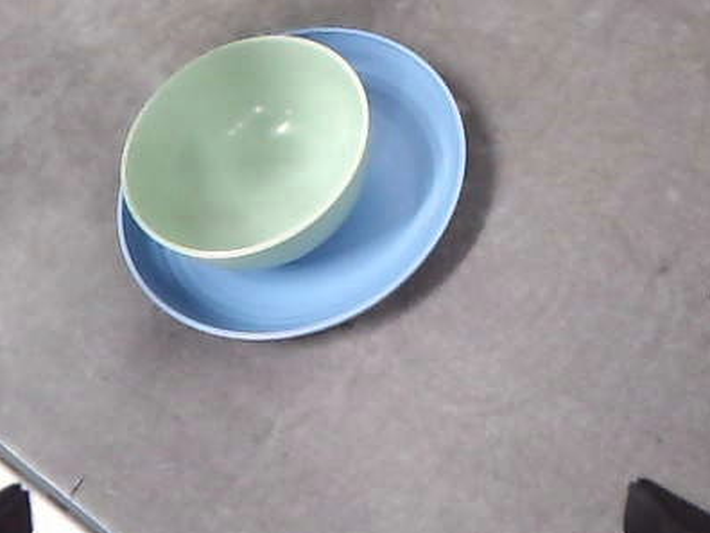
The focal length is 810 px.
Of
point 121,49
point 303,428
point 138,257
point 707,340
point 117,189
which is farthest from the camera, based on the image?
point 121,49

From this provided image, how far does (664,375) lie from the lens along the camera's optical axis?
0.371 metres

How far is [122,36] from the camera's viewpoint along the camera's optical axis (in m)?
0.561

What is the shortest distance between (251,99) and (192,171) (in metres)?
0.055

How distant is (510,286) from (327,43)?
0.194 m

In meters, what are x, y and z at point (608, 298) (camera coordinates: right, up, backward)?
(0.122, -0.016, -0.393)

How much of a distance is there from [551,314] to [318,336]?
0.118 meters

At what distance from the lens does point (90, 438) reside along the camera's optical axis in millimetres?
428

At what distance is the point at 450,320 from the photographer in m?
0.408

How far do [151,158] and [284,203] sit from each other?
7.7 cm

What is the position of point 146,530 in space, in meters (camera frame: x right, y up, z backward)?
(-0.105, -0.132, -0.396)

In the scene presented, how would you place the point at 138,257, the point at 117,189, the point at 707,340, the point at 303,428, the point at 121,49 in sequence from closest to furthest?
the point at 707,340
the point at 303,428
the point at 138,257
the point at 117,189
the point at 121,49

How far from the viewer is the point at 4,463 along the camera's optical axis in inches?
17.10

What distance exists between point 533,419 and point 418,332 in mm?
71

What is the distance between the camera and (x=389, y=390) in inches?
15.71

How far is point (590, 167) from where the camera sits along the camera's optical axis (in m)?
0.427

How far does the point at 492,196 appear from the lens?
0.434 m

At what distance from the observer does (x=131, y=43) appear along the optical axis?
0.556m

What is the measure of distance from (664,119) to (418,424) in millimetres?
203

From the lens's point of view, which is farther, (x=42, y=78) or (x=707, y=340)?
(x=42, y=78)

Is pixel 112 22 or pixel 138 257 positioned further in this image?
pixel 112 22

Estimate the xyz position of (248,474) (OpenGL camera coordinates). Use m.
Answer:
(-0.053, -0.104, -0.397)

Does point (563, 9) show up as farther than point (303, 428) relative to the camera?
Yes
